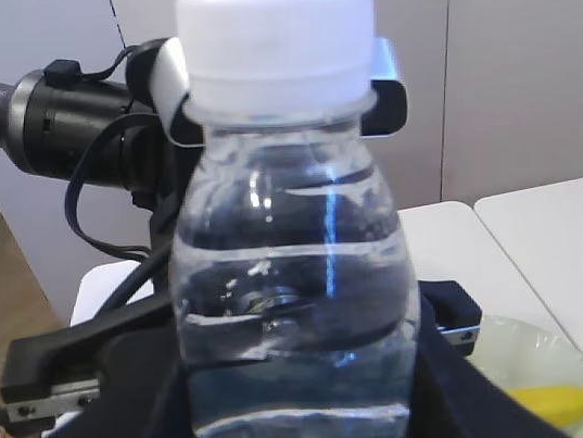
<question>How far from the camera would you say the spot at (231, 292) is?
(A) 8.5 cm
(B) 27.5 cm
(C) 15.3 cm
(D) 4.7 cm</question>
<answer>A</answer>
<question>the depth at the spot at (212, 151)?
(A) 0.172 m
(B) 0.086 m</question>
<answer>B</answer>
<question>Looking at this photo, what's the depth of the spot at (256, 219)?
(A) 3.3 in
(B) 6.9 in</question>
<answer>A</answer>
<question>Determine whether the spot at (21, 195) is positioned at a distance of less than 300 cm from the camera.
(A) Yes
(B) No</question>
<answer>A</answer>
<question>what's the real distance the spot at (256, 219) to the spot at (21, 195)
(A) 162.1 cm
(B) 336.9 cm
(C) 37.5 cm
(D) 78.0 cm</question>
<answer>A</answer>
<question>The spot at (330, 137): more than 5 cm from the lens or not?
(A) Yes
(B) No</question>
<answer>A</answer>
